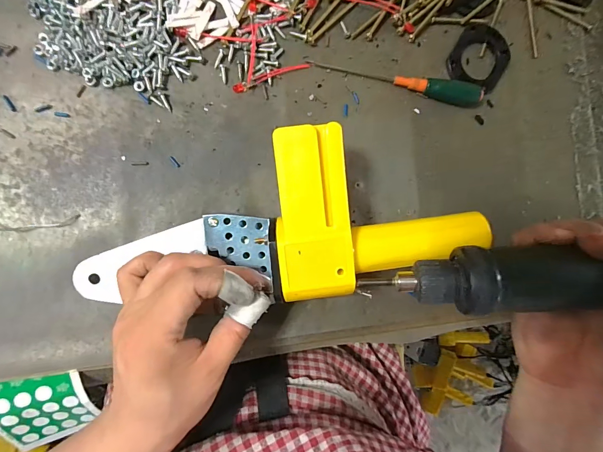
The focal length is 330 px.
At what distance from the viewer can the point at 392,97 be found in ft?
0.909

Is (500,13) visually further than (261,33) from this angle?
Yes

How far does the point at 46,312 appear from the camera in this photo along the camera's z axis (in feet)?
0.754

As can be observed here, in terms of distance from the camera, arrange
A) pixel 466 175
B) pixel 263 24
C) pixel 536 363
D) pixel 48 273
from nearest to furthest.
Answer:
pixel 536 363 < pixel 48 273 < pixel 263 24 < pixel 466 175

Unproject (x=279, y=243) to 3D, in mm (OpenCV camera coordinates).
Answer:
(-14, 11, 206)

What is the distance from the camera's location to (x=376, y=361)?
1.196ft

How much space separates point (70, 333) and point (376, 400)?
27.9cm

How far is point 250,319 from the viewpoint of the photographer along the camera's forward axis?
0.199m

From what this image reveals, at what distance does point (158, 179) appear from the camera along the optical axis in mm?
243

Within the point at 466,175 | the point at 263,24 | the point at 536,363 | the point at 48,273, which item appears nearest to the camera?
the point at 536,363

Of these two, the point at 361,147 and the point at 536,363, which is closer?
the point at 536,363

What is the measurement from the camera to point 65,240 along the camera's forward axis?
0.230 metres

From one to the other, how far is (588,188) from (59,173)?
1.453 ft

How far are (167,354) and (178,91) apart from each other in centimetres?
18.6

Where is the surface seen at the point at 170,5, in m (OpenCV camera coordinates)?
(-0.098, -0.164, 0.245)

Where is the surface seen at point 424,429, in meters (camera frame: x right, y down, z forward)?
(0.137, 0.226, 0.366)

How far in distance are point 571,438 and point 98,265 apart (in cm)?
32.2

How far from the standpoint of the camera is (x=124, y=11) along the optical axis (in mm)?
238

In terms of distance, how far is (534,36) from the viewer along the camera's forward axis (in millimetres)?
302

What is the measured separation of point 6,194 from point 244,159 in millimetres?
163

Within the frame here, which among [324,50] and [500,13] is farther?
[500,13]

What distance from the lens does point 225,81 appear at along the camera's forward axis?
0.827ft

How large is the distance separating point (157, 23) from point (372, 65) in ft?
0.558
